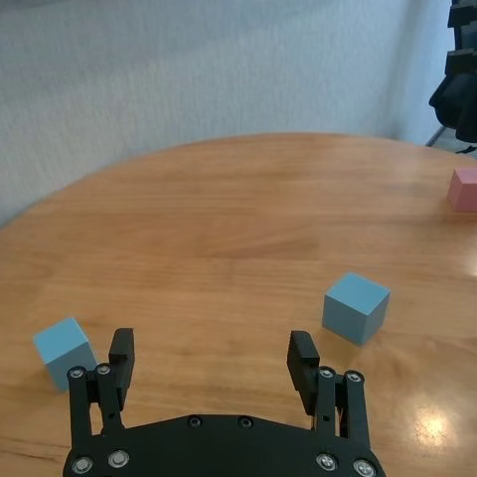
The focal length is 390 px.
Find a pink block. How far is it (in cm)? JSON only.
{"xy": [474, 188], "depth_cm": 34.5}
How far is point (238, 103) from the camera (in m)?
0.764
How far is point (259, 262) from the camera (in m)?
0.340
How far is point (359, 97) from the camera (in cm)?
121.4
